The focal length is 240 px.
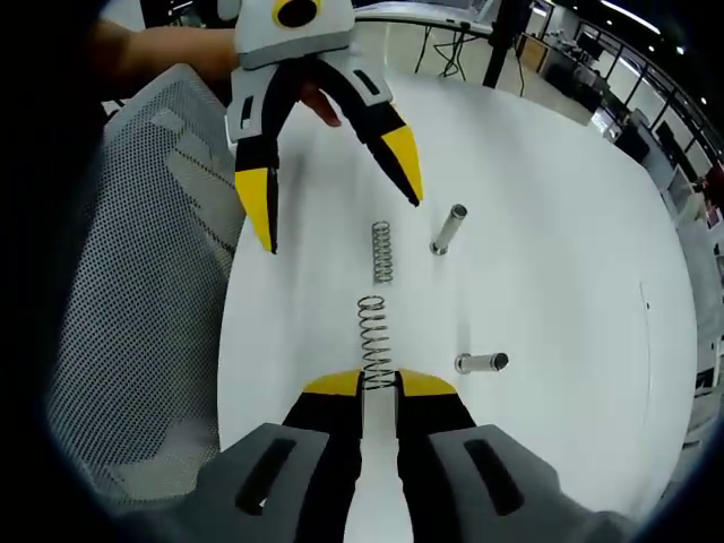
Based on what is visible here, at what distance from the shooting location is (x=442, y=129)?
0.284m

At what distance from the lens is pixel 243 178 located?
4.41 inches

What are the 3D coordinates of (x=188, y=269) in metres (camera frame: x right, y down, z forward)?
(-0.171, 0.003, 0.177)

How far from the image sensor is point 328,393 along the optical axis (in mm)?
85

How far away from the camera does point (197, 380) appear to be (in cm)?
16.2

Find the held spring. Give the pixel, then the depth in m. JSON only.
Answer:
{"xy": [372, 334], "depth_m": 0.178}

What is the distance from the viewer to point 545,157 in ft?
0.918

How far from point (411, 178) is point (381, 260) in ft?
0.277

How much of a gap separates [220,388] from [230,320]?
6.2 cm

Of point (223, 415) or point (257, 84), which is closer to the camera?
point (257, 84)

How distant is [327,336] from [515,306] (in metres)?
0.165

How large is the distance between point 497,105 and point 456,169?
255mm

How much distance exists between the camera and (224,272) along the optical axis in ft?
0.732

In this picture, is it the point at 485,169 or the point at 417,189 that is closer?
the point at 417,189

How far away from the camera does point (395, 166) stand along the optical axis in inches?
5.22

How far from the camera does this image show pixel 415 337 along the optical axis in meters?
0.176

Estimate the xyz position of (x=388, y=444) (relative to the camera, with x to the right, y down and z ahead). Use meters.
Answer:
(0.013, 0.132, 0.142)

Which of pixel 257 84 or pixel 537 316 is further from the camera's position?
pixel 537 316
